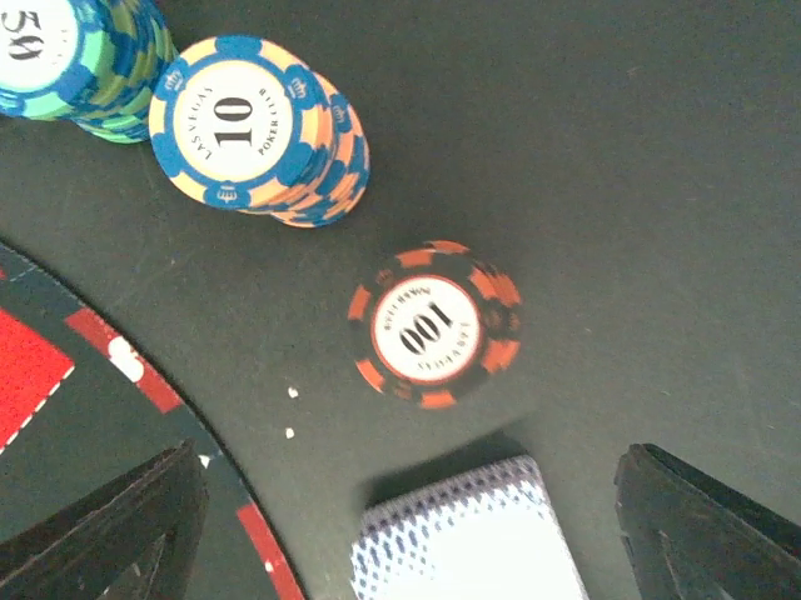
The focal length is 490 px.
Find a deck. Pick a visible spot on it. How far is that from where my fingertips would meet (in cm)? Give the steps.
Where the fingertips would meet: pixel (409, 471), depth ~ 9.6 cm
Deck: pixel (471, 544), depth ~ 14.8 cm
Ahead = object depth - fingertip depth = 14.8 - 9.6 = 5.2 cm
Right of the fingertips ~ 2.0 cm
Down from the fingertips ~ 4.1 cm
Straight-line distance = sqrt(ahead**2 + right**2 + down**2) = sqrt(5.2**2 + 2.0**2 + 4.1**2) = 6.9 cm
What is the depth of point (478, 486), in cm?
15.5
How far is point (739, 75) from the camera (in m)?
0.160
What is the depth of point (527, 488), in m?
0.150
